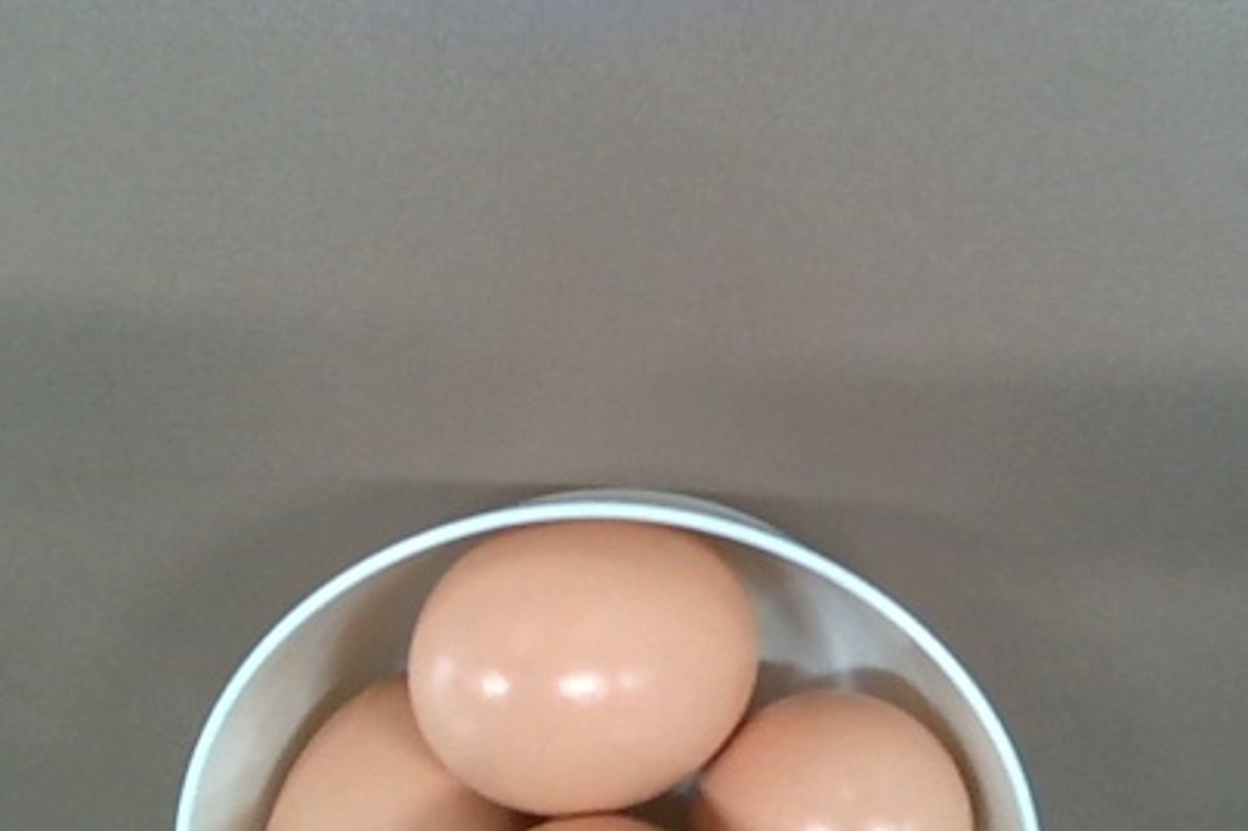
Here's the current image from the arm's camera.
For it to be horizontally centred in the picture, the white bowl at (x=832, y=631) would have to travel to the left.
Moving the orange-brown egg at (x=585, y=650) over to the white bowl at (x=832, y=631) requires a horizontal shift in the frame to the right.
